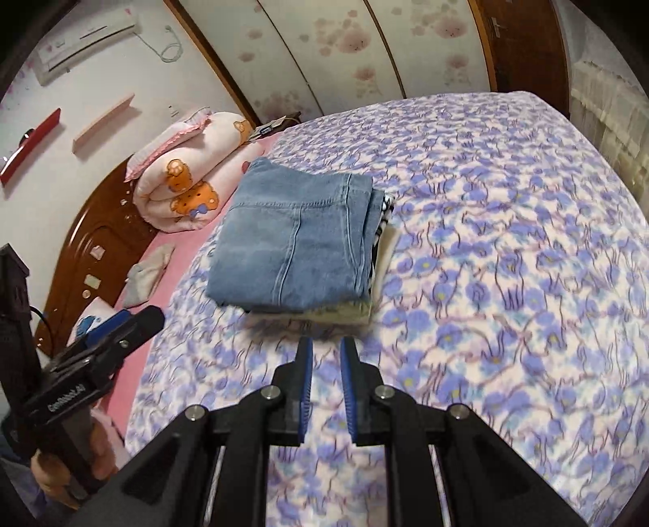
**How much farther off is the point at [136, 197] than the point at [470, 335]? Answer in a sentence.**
Relative to the camera, the point at [136, 197] is deeper than the point at [470, 335] by 58.3 cm.

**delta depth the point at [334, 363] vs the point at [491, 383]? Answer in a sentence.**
How much farther the point at [334, 363] is than the point at [491, 383] from the camera: 12.7 cm.

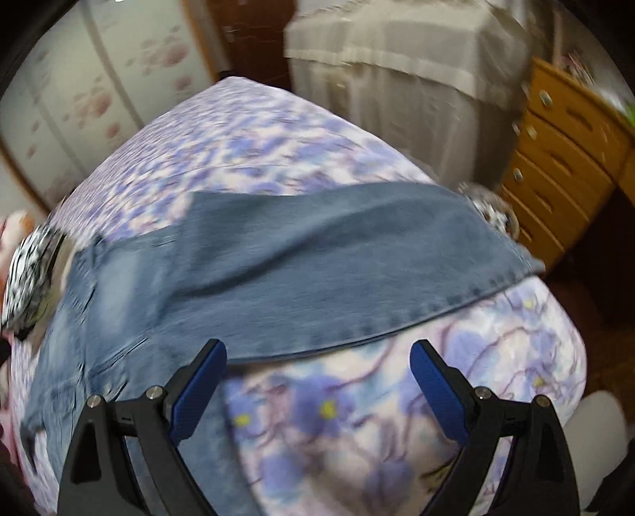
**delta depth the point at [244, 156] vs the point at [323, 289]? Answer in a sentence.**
How much farther the point at [244, 156] is than the point at [323, 289] from the camera: 14.9 cm.

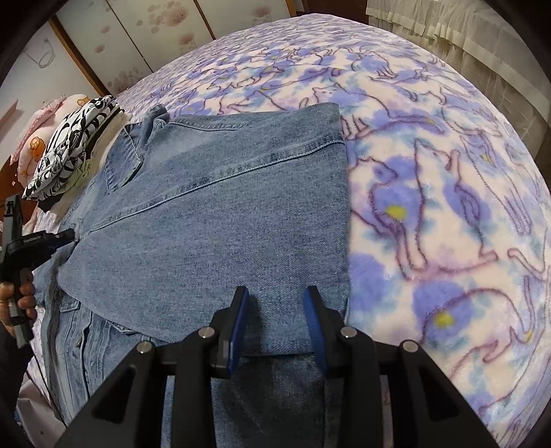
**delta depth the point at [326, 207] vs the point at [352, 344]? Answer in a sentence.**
How much farther the point at [326, 207] is than the point at [352, 344] from the camera: 6.5 cm.

